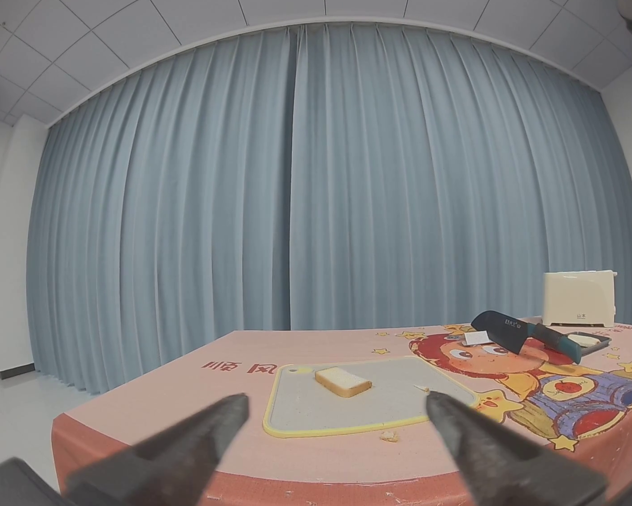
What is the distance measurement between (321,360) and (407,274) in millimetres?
883

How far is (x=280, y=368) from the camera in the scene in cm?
37.3

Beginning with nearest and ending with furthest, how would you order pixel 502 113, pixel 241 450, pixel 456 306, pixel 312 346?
pixel 241 450 < pixel 312 346 < pixel 456 306 < pixel 502 113

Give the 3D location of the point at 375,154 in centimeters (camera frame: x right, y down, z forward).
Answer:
(33.2, -56.3, 127.3)

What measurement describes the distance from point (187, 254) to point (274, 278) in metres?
0.58

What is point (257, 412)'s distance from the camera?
0.769 feet

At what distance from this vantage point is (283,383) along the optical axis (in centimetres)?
31.0

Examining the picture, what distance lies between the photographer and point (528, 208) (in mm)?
1151

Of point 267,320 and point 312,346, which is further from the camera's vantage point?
point 267,320

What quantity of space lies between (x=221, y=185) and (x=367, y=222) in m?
0.86

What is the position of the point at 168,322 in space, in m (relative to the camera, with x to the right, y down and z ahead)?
(-0.925, 0.409, 1.282)

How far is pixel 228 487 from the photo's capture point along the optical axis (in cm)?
11.8

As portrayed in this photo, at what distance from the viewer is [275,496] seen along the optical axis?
11.5 centimetres

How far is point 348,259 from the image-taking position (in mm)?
1245

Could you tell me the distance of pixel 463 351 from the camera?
0.40 m

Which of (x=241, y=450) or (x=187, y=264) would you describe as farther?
(x=187, y=264)

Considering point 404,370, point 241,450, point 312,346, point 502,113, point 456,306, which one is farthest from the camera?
point 502,113

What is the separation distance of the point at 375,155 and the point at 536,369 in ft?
4.12

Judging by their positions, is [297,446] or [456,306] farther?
[456,306]

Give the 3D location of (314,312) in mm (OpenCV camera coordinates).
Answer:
(-10, 314, 1207)

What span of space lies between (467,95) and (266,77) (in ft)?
4.52

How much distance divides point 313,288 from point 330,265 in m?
0.15

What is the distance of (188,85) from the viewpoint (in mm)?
1486
